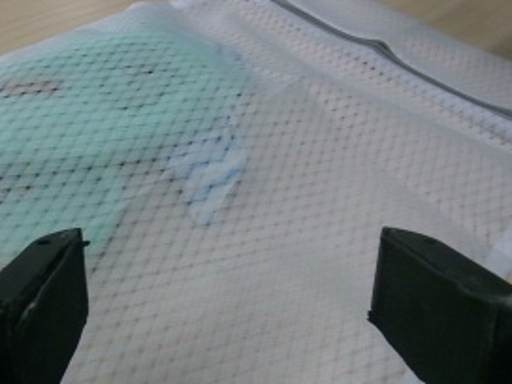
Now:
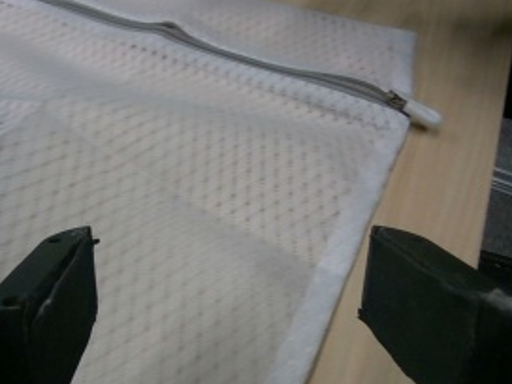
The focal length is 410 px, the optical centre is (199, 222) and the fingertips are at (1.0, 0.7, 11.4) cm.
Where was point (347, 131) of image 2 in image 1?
out of view
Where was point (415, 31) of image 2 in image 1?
out of view
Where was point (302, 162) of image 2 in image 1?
[489, 171]
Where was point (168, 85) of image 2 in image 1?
[374, 90]
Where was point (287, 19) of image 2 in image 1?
[477, 60]
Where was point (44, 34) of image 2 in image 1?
[274, 28]
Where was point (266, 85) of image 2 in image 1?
[456, 109]
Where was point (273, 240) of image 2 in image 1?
[458, 220]
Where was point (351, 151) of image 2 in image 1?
out of view
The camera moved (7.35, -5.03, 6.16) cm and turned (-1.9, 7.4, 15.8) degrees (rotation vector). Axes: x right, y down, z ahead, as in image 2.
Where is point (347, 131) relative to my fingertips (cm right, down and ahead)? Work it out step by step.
Same point in image 1: out of view, so can't triangulate
Depth ≈ 21.5 cm
Right of the camera = (x - centre x) · depth / focal length = (347 - 199) · 21.5 / 410 = 7.8 cm
Down from the camera = (y - centre y) · depth / focal length = (131 - 222) · 21.5 / 410 = -4.8 cm
Offset = (right, down, depth) - fingertips = (7.8, -4.8, 21.5) - (1.0, 0.7, 11.4) = (6.8, -5.5, 10.1) cm
If I closed now, would that point be between the fingertips? no
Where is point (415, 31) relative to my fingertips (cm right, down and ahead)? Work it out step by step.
Same point in image 1: out of view, so can't triangulate
Depth ≈ 27.6 cm
Right of the camera ≈ 14.6 cm
Down from the camera ≈ -13.0 cm
Offset = (right, down, depth) - fingertips = (14.6, -13.0, 27.6) - (1.0, 0.7, 11.4) = (13.6, -13.7, 16.2) cm
If I closed now, would that point be between the fingertips? no
